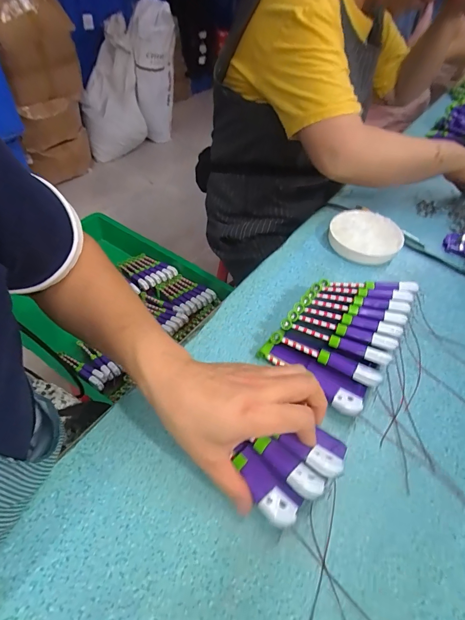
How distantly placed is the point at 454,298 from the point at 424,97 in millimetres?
1325

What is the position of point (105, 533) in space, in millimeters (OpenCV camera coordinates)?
(-102, 179, 271)

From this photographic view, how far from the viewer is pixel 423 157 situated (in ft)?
1.84

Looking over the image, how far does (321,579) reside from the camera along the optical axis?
0.26 meters

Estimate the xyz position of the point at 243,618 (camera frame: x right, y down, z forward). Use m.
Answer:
(0.008, 0.221, 0.243)

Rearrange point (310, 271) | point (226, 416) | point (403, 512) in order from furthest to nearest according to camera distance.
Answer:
point (310, 271)
point (403, 512)
point (226, 416)

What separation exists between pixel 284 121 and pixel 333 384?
1.494ft

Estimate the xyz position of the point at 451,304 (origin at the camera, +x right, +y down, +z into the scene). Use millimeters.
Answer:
(303, -7, 470)

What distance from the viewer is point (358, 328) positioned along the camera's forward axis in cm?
37.6

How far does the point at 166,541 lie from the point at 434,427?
0.916ft

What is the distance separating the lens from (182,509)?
28.4 cm

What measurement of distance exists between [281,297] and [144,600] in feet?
1.10

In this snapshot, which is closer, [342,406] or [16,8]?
[342,406]

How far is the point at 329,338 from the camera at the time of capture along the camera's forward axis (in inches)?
14.61

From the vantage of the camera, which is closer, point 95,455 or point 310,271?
point 95,455

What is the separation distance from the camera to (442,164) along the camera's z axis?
580mm

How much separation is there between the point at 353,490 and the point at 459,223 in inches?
21.04

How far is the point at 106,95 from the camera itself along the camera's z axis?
223.7 centimetres

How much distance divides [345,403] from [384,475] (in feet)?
0.23

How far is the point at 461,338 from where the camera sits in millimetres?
428

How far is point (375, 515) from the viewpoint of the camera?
29.2 cm

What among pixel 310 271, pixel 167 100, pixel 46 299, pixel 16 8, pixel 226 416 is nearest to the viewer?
pixel 226 416

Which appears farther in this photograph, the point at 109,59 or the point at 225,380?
the point at 109,59
